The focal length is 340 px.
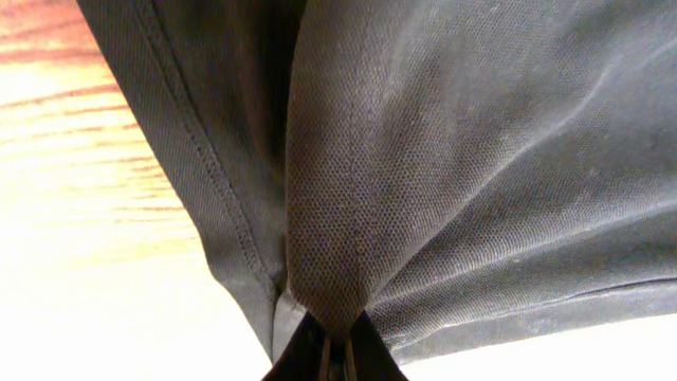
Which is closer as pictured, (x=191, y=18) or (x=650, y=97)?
(x=191, y=18)

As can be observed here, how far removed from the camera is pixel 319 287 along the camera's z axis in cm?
9.3

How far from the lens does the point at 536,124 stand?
0.386ft

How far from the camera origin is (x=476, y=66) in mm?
106

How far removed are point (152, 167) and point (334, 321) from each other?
81 millimetres

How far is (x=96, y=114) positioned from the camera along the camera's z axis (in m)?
0.103

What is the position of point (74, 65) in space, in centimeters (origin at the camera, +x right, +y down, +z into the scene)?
(-7.4, -3.5, 9.5)

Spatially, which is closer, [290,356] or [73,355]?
[290,356]

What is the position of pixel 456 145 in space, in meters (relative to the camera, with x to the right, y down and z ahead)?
(0.039, -0.015, 0.114)

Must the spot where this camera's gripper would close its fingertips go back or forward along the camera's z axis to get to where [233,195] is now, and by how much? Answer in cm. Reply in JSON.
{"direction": "forward", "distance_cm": 2.6}

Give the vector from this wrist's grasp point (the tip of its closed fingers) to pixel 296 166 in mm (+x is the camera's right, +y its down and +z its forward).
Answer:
(-11, -41, 3)

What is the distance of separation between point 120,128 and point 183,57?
0.106 ft

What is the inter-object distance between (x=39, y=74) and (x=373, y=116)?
0.095 metres

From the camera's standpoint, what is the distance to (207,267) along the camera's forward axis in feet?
0.471

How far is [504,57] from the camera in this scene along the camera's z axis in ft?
0.348

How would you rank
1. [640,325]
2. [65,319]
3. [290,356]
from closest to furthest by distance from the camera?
[290,356]
[65,319]
[640,325]

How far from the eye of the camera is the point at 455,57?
10.3 centimetres

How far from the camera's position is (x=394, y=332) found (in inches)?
6.47

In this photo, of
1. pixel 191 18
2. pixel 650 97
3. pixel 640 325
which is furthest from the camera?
pixel 640 325

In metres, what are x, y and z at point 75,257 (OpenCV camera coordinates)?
(-0.105, 0.026, 0.135)

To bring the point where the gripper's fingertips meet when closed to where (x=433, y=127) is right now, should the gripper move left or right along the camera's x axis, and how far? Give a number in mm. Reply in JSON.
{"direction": "right", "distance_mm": 30}

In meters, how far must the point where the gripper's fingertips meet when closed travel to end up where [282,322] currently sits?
0.073

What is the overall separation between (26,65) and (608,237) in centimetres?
23.0

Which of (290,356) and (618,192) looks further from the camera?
(618,192)

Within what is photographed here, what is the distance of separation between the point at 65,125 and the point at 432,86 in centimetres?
11.3

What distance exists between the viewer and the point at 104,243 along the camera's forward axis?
0.132 meters

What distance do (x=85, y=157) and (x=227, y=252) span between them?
58mm
